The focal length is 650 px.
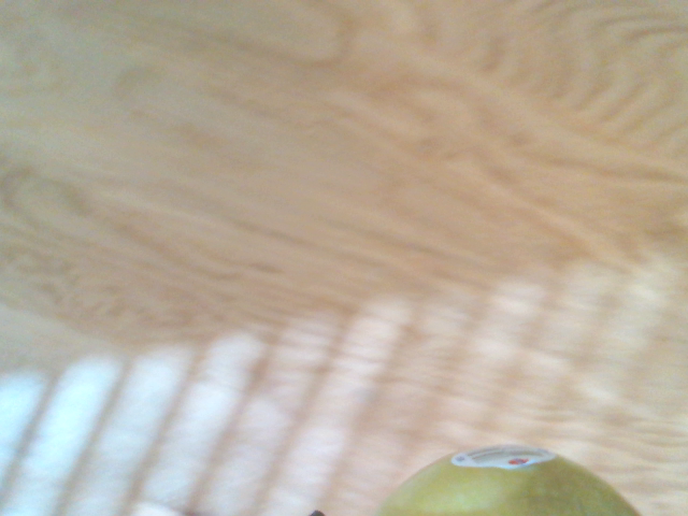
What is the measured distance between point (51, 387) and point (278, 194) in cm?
10.2

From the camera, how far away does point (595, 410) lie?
0.747 ft

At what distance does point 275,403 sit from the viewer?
8.90 inches

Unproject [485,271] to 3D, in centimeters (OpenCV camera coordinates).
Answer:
(4.8, 0.7, 22.5)

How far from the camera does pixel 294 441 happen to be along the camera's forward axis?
227 millimetres

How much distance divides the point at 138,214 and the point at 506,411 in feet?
0.47

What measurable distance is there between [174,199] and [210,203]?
12 millimetres

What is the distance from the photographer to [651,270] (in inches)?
8.93

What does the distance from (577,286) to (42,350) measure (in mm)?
184

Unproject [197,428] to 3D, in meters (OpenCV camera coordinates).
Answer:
(-0.051, 0.061, 0.226)

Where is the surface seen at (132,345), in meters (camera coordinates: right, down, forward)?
(-0.073, 0.032, 0.224)

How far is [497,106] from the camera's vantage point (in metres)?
0.22

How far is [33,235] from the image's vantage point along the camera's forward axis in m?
0.22

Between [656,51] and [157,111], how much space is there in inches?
6.71

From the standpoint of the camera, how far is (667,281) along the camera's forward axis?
0.23 meters

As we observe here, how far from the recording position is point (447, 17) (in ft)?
0.73

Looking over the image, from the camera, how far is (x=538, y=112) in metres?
0.22

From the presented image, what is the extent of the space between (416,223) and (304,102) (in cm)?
5.6
